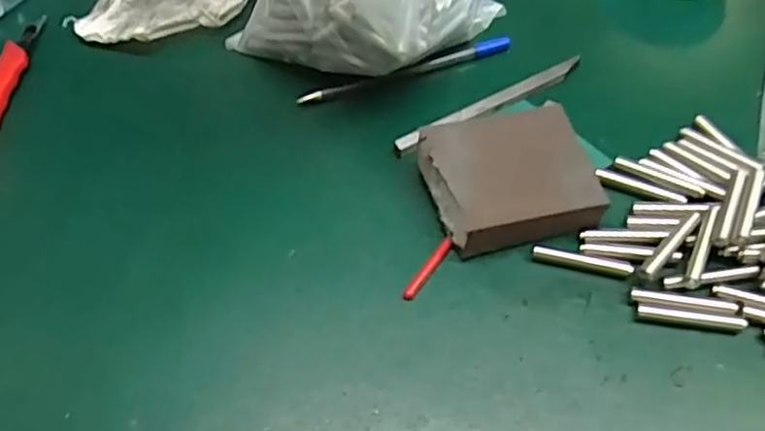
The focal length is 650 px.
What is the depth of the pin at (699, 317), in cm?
30.2
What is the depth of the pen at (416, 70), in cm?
41.0
